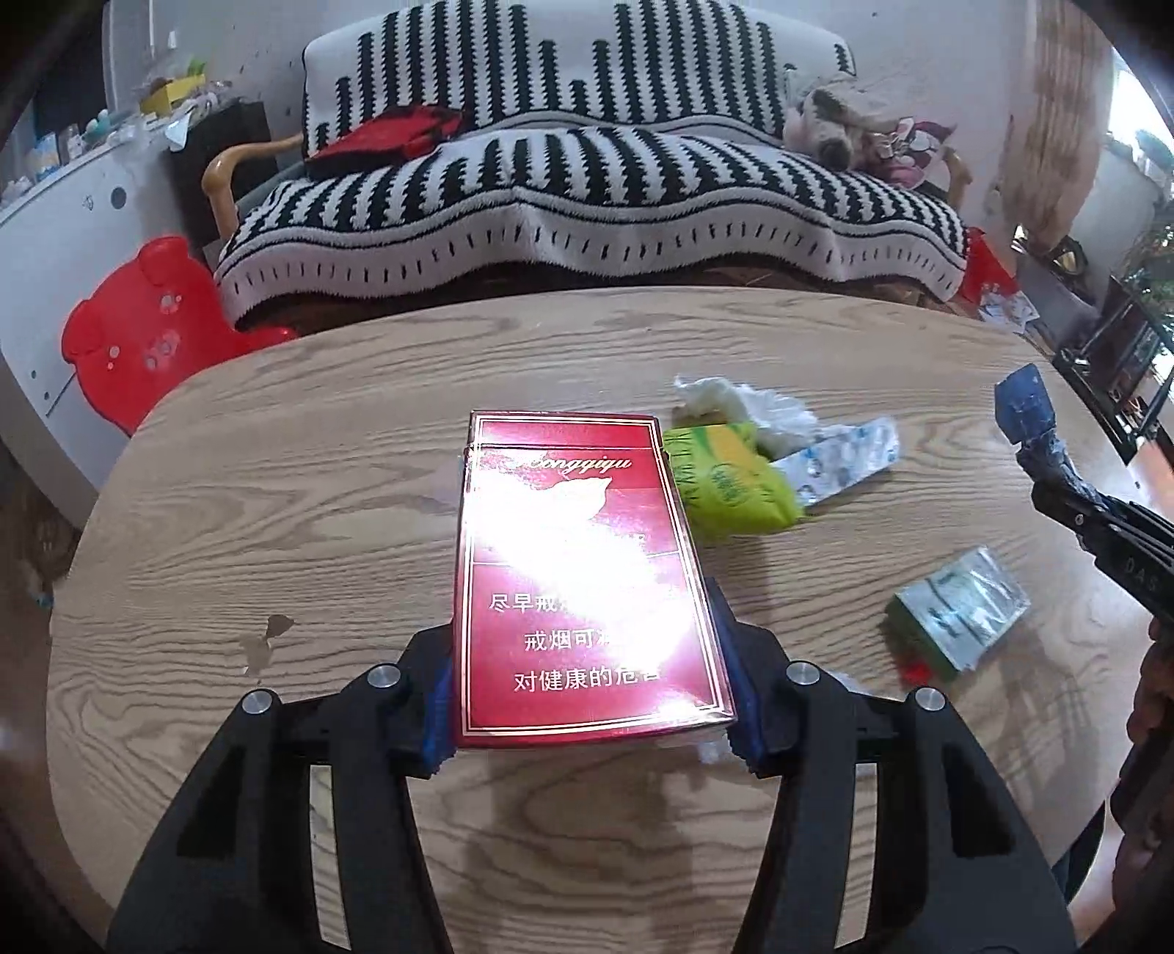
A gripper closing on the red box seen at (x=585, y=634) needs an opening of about 56 mm.
